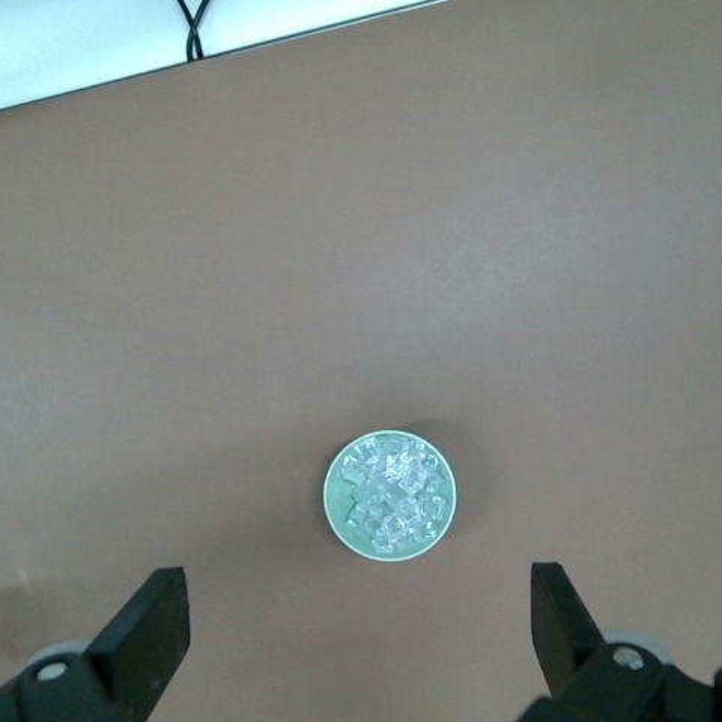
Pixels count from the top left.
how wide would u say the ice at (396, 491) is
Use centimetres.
8.8 centimetres
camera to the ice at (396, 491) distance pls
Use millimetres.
597 millimetres
